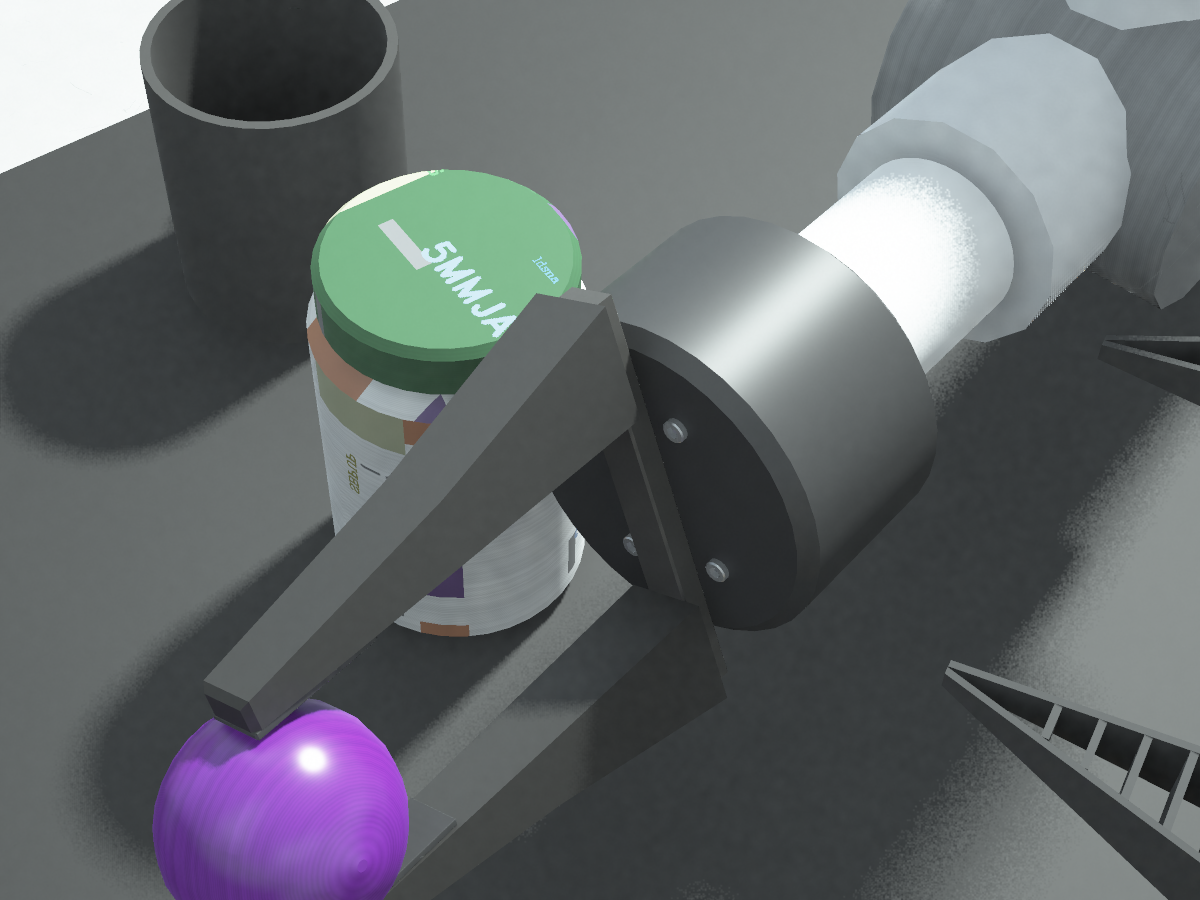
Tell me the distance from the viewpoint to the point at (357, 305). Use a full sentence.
In camera coordinates, the point at (357, 305) has a depth of 41.5 cm.
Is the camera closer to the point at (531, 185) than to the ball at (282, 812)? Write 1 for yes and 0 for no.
0
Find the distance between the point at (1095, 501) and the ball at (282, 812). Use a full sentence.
Between the point at (1095, 501) and the ball at (282, 812), the distance is 30.4 cm.
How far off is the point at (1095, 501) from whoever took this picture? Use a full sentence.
The estimated depth of the point at (1095, 501) from the camera is 52.8 cm.
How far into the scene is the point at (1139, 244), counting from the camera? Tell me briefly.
The depth at the point at (1139, 244) is 43.1 cm.
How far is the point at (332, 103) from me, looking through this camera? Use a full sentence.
The camera is separated from the point at (332, 103) by 57.2 cm.
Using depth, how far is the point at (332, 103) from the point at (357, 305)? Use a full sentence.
The direct distance between the point at (332, 103) and the point at (357, 305) works out to 17.6 cm.
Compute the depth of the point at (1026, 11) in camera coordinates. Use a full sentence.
The estimated depth of the point at (1026, 11) from the camera is 43.3 cm.
